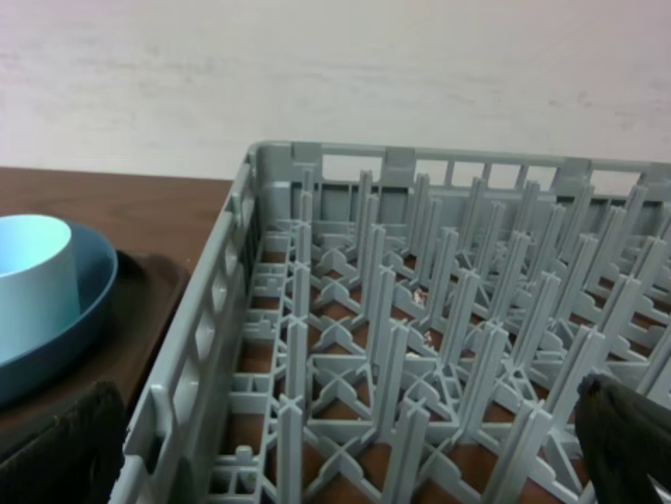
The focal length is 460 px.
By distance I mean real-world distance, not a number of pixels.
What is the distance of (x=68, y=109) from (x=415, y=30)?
43.5 cm

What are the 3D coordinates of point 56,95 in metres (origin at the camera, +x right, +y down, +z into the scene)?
(-0.343, -0.193, 0.560)

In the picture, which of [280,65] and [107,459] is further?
[280,65]

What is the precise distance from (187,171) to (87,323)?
337mm

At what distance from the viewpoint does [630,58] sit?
0.53 metres

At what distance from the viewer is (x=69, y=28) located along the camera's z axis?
0.52 metres

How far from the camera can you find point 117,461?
3.69 inches

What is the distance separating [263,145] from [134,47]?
1.118 feet

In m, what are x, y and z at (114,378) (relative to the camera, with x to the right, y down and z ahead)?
(-0.152, 0.086, 0.314)

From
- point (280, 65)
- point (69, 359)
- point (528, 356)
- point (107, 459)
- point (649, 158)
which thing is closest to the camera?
point (107, 459)

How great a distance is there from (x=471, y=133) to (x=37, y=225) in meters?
0.48

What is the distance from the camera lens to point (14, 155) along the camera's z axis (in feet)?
1.97

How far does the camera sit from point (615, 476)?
82 millimetres

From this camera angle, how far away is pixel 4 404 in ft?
0.93

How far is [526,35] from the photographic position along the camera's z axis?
517mm

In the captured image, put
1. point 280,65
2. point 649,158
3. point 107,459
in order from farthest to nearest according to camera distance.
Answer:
point 649,158, point 280,65, point 107,459

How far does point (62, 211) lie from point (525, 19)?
564 millimetres

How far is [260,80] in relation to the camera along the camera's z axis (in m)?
0.55

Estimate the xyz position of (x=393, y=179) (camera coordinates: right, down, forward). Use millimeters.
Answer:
(41, -52, 326)

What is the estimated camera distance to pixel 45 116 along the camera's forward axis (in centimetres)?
57.3

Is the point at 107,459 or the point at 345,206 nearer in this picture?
the point at 107,459

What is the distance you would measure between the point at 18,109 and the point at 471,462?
0.64m

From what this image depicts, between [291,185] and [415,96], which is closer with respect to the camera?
[291,185]
